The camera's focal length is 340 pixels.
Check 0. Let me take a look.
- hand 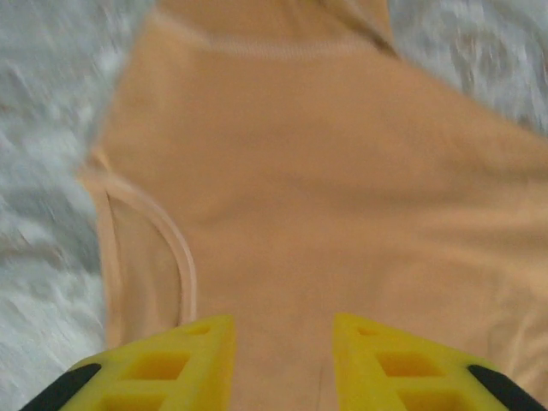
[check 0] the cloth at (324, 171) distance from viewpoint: 10 in
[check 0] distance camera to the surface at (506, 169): 10 in
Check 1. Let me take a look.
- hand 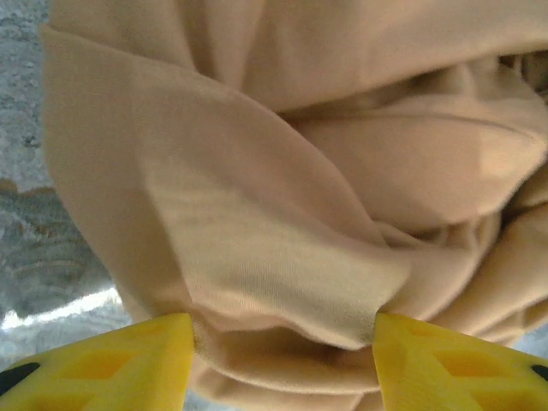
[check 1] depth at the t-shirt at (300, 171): 3 in
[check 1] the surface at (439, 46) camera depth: 3 in
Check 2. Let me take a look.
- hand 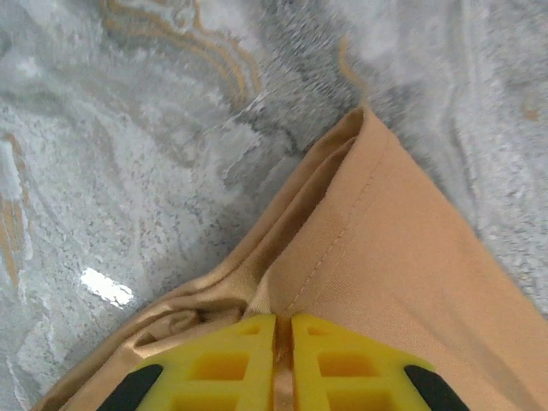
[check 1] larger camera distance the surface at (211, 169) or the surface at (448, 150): the surface at (448, 150)
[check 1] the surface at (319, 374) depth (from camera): 4 in
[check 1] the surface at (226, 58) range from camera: 3 in
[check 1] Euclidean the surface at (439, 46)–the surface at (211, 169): 3 in
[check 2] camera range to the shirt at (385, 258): 5 in
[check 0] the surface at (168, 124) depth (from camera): 9 in
